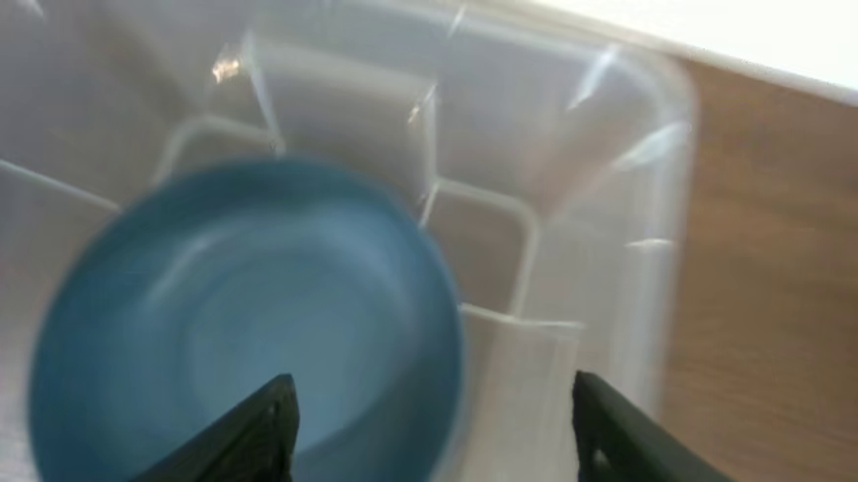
How far forward until the jaws are level with the blue bowl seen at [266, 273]?
Answer:
Close to 16.1cm.
The blue bowl is on the left or the right of the end effector?
Answer:
Left.
